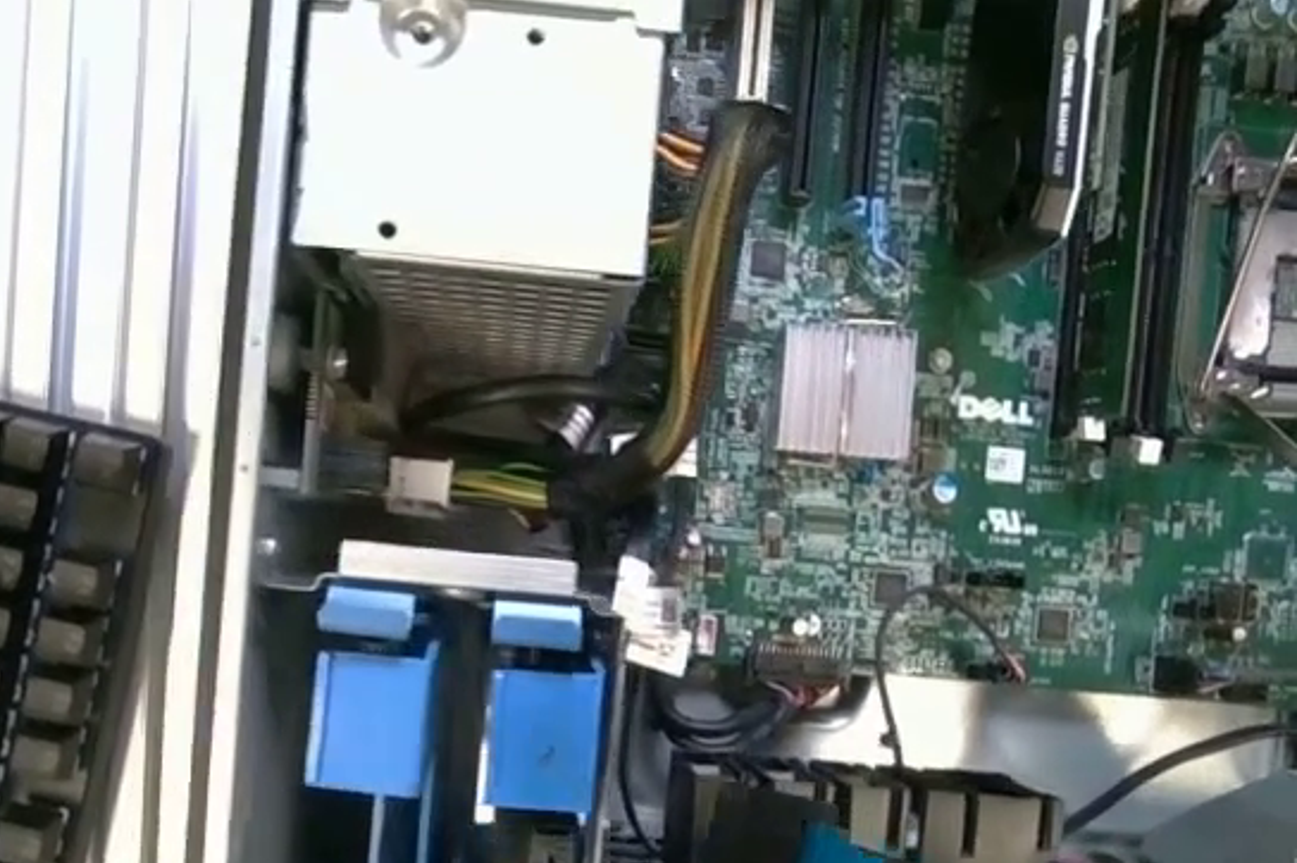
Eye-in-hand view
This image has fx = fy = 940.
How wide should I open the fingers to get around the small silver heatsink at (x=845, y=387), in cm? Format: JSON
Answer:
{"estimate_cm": 4.4}
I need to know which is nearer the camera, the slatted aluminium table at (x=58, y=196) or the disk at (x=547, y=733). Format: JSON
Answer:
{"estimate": "disk"}
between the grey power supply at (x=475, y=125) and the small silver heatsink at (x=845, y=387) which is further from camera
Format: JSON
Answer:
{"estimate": "small silver heatsink"}
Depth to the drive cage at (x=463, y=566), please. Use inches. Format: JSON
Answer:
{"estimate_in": 7.0}
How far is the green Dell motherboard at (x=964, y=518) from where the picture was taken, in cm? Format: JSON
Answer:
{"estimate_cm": 32.0}
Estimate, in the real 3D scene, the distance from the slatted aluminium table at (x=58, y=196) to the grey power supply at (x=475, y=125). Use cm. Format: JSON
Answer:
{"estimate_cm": 23.5}
